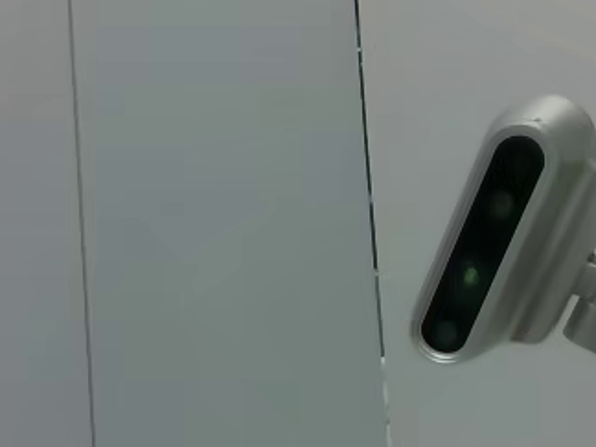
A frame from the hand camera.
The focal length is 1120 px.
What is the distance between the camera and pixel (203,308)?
It's roughly 744 mm from the lens.
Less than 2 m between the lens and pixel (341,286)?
yes
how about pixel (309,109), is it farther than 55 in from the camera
no
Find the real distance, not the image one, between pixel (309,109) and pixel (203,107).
The distance is about 132 mm.
